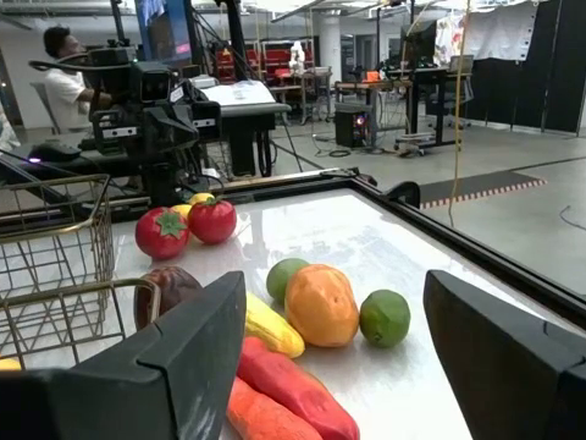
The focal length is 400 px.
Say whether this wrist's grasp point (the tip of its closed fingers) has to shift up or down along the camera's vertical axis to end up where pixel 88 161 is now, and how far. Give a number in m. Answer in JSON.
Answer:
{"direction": "up", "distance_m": 0.173}

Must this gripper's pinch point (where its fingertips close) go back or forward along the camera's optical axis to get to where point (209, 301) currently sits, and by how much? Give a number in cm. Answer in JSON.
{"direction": "back", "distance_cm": 2.3}

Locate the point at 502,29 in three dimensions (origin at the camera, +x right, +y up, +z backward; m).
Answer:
(2.721, 2.469, -5.045)

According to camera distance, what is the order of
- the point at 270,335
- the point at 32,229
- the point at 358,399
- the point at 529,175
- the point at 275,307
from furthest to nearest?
the point at 529,175, the point at 32,229, the point at 275,307, the point at 270,335, the point at 358,399

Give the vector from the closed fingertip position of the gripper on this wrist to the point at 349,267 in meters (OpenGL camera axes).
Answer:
(0.060, -0.041, -0.394)

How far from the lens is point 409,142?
5.127 meters

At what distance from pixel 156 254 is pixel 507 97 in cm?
623.0

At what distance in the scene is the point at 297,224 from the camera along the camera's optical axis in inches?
26.22

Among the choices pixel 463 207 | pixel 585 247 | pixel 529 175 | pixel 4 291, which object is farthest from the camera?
pixel 529 175

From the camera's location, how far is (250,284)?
47.7 centimetres

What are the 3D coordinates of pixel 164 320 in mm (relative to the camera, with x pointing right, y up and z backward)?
(-25, -19, -76)

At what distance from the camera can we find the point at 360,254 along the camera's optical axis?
1.757 ft

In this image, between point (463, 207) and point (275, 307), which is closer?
point (275, 307)

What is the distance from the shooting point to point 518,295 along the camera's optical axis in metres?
0.413

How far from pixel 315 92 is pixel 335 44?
0.663m

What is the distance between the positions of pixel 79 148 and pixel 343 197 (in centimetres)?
78.7

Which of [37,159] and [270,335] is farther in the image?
[37,159]

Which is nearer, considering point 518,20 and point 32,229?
point 32,229

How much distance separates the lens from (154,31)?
1.287 meters

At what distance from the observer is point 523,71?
5300mm

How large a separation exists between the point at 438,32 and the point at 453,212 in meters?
2.694

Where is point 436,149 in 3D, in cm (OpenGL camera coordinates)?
(188.0, 91.9, -513.2)

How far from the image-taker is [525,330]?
69 mm

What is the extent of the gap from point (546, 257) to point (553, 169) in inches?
90.10

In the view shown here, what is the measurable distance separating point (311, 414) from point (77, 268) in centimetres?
43.4

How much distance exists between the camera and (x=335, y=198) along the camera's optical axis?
31.10 inches

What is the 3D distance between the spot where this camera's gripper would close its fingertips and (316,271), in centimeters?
26.7
